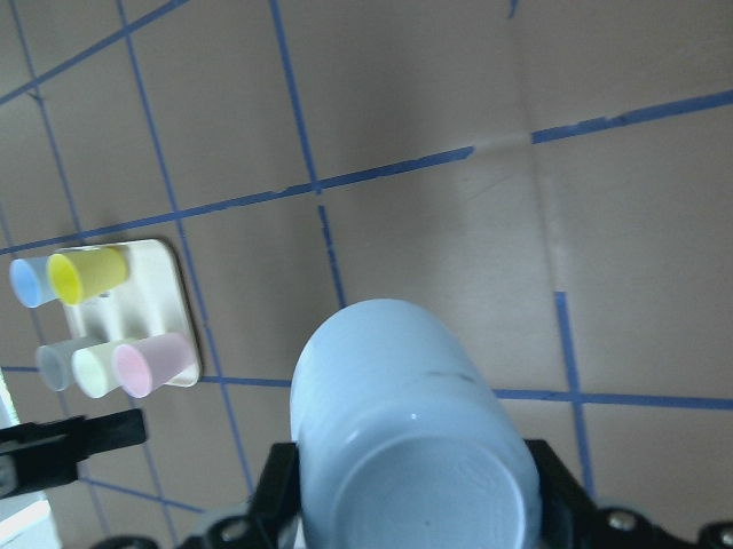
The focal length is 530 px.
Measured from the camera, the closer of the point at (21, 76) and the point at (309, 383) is the point at (309, 383).
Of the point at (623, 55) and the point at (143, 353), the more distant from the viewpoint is the point at (143, 353).
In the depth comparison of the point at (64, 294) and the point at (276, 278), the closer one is the point at (276, 278).
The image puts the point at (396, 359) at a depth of fourteen centimetres.
